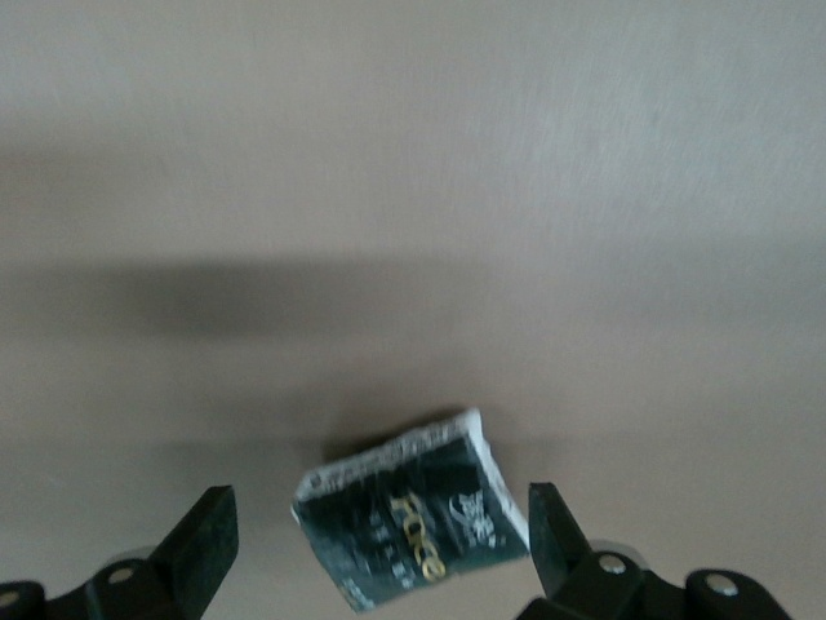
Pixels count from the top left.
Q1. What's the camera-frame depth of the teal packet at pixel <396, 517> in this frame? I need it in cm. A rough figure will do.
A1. 17

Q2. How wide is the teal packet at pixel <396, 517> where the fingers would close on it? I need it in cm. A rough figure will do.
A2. 7

